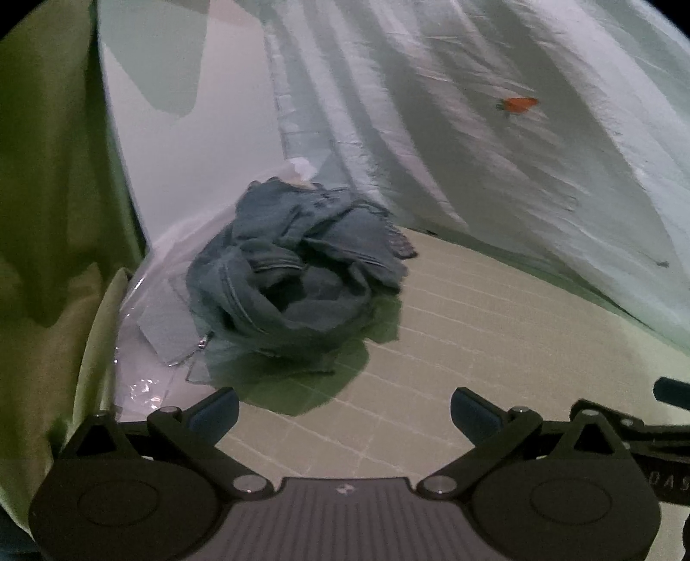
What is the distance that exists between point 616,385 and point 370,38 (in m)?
0.700

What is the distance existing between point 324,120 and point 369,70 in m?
0.151

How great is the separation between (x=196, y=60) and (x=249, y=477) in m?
0.628

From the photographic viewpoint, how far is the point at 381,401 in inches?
13.30

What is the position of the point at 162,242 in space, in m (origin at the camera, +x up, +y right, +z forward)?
(0.108, -0.295, 0.444)

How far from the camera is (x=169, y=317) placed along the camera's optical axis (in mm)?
390

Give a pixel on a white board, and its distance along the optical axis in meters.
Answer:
(194, 142), 0.455 meters

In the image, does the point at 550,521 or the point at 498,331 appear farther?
the point at 498,331

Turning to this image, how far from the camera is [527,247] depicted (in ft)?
1.711

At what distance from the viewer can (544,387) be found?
0.346m

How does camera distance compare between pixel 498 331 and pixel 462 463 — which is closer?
pixel 462 463

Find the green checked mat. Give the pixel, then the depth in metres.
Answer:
(496, 328), 0.429 metres

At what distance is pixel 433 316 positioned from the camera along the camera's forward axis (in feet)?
1.462

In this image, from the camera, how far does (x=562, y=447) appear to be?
0.064 m

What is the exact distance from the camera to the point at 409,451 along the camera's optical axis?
29.2 cm

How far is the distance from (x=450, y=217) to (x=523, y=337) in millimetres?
280

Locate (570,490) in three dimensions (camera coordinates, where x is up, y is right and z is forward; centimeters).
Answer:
(-3.7, 4.6, 4.6)

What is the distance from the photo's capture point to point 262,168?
2.050ft

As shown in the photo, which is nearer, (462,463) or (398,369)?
(462,463)
